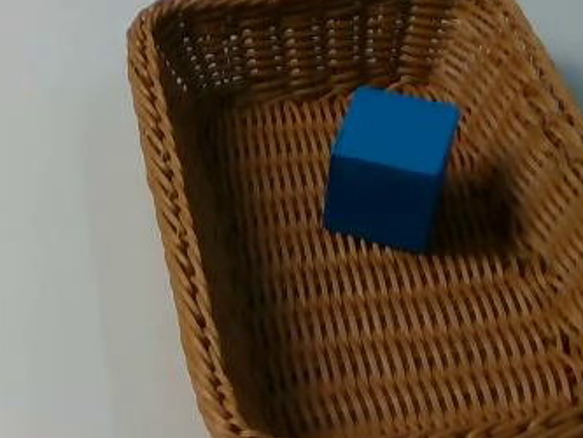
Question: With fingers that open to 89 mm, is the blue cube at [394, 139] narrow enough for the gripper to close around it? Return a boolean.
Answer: True

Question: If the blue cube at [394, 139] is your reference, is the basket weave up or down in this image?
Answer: Down

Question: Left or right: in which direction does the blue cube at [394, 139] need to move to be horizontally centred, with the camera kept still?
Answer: Left

